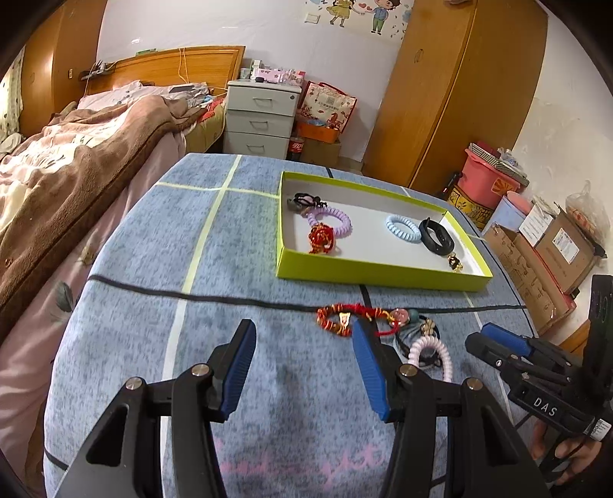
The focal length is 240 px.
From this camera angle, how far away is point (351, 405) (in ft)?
0.451

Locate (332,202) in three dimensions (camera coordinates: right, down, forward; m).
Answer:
(0.040, -0.083, 0.311)

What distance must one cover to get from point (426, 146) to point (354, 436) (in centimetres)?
115.3

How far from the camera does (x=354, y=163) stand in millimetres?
1743

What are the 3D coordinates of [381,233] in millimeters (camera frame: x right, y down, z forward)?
(98, -39, 285)

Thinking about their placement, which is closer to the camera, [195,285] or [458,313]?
[195,285]

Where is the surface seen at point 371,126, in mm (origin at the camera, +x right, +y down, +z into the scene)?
(524, -1048, 1523)

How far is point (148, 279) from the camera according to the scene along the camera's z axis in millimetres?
166

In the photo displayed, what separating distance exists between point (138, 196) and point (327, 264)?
52.3cm

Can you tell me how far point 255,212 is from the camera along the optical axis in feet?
0.861

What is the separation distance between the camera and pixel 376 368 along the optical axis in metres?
0.079

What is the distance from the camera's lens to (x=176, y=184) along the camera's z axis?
268 mm

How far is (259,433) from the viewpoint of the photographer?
11.5 centimetres

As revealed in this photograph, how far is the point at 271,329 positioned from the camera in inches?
6.57

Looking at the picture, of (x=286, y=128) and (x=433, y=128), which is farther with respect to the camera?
(x=286, y=128)

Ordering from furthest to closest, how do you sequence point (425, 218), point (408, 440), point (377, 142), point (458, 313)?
point (377, 142) > point (425, 218) > point (458, 313) > point (408, 440)

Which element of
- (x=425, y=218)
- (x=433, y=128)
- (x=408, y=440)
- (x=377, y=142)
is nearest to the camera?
(x=408, y=440)

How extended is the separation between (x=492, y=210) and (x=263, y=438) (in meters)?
1.283

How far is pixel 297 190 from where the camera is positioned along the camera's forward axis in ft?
0.970

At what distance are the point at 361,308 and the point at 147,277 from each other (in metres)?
0.182

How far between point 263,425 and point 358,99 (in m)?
1.847

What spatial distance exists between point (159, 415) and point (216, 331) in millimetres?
95

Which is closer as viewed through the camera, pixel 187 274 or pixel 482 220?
pixel 187 274
